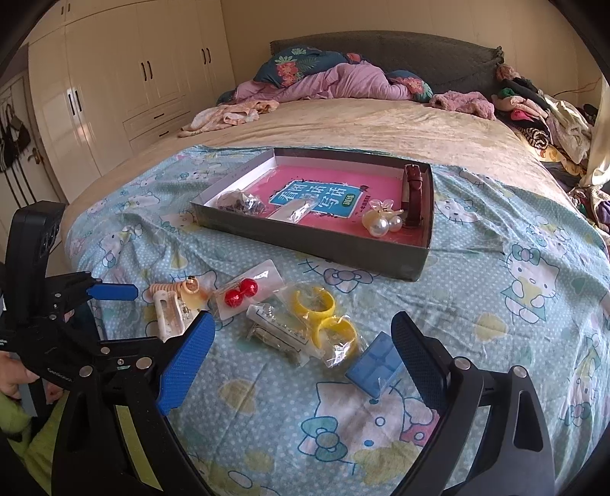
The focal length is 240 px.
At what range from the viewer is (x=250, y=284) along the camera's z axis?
0.21 m

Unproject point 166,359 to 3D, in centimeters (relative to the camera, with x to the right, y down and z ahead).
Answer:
(-5.3, 4.2, 7.2)

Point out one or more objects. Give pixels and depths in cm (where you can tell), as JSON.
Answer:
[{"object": "pink book", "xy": [324, 183], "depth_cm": 36.6}, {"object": "pearl clip", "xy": [381, 223], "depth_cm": 24.1}, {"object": "brown watch strap", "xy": [413, 190], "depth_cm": 22.6}, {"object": "small blue box", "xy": [376, 362], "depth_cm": 14.5}, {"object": "shallow grey box", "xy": [316, 246], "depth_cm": 23.5}, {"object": "cream wardrobe", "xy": [114, 88]}]

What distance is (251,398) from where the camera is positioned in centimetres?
15.1

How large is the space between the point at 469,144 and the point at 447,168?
0.994 ft

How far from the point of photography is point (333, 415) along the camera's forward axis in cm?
13.9

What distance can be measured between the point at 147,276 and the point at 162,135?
2340 mm

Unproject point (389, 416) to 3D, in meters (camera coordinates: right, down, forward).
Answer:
(0.062, 0.118, 0.128)

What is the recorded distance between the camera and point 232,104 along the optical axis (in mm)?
1262

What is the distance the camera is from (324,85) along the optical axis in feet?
4.04

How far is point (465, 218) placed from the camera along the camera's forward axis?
26.2cm

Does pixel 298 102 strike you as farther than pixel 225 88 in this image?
No

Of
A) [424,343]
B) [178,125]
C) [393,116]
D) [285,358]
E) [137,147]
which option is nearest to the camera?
[424,343]

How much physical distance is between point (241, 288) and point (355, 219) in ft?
0.53

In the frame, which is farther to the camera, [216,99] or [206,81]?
[216,99]

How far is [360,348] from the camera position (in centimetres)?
16.8

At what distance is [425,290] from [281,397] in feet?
0.51

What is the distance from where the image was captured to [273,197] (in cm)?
34.4
